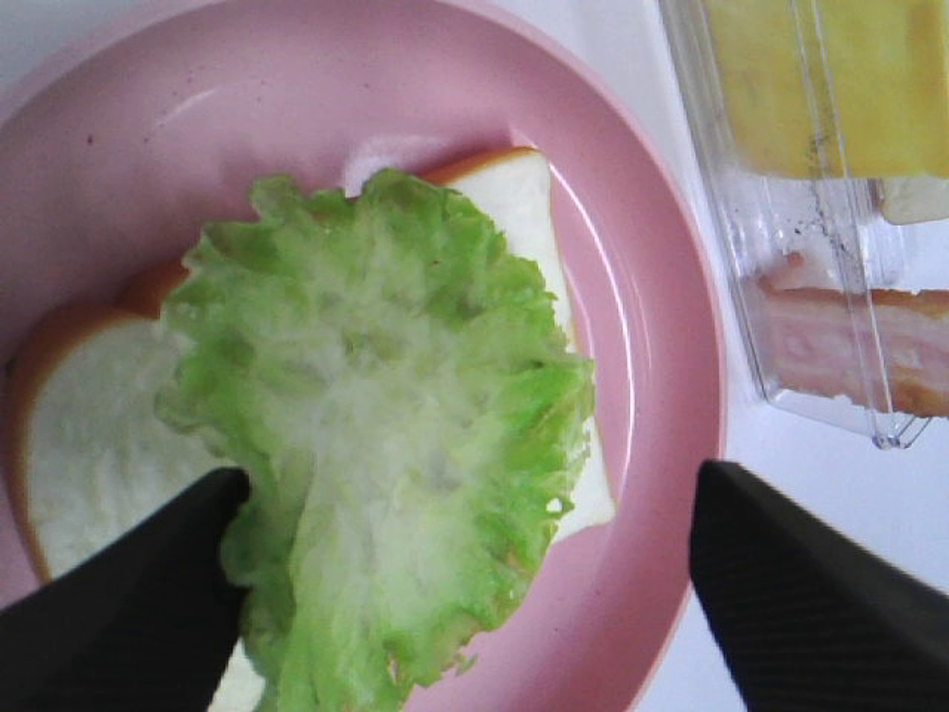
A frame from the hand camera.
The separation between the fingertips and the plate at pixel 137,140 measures 9.4 centimetres.
